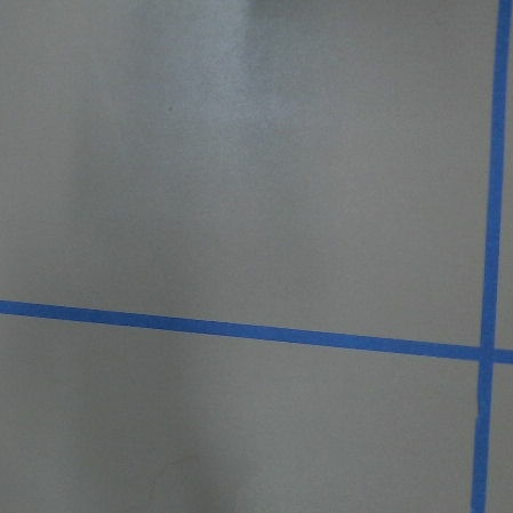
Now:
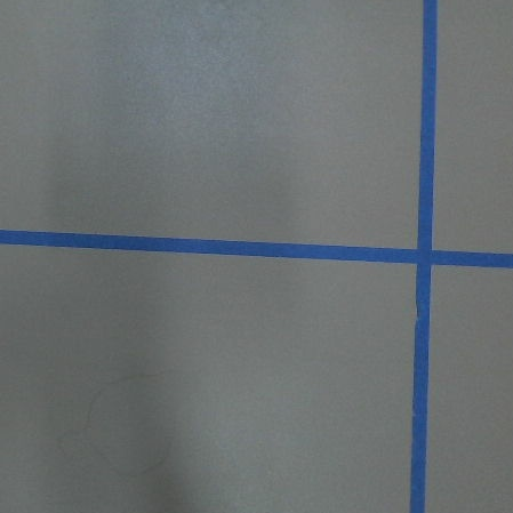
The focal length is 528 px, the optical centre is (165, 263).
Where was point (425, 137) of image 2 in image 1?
[490, 236]
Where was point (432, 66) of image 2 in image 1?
[498, 167]
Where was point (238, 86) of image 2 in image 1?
[306, 179]
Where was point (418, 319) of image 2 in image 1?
[479, 416]
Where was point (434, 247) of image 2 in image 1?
[497, 345]
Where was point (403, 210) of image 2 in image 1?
[467, 308]
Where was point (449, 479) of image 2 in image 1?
out of view
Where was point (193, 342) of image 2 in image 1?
[255, 426]
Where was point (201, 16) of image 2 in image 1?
[273, 111]
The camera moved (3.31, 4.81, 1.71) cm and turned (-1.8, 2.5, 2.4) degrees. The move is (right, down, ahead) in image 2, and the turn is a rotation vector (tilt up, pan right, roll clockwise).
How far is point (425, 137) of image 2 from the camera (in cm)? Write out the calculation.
In image 1: (490, 236)
Lens distortion: small
Corrected for the turn = (490, 236) rotated by (1.8, -2.5, -2.4) degrees = (458, 207)
Shift in y = 207 - 137 = 70 px
Pixels from centre = 207 - 263 = -56 px
Depth = (focal length * move down - pixels from centre * move ahead) / shift = (528 * 4.81 - (-56) * 1.71) / 70 = (2539.68 - (-95.76)) / 70 = 2635.44 / 70 = 37.6 cm
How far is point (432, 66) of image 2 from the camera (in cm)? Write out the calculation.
In image 1: (498, 167)
Lens distortion: small
Corrected for the turn = (498, 167) rotated by (1.8, -2.5, -2.4) degrees = (464, 139)
Shift in y = 139 - 66 = 73 px
Pixels from centre = 139 - 263 = -124 px
Depth = (focal length * move down - pixels from centre * move ahead) / shift = (528 * 4.81 - (-124) * 1.71) / 73 = (2539.68 - (-212.04)) / 73 = 2751.72 / 73 = 37.7 cm
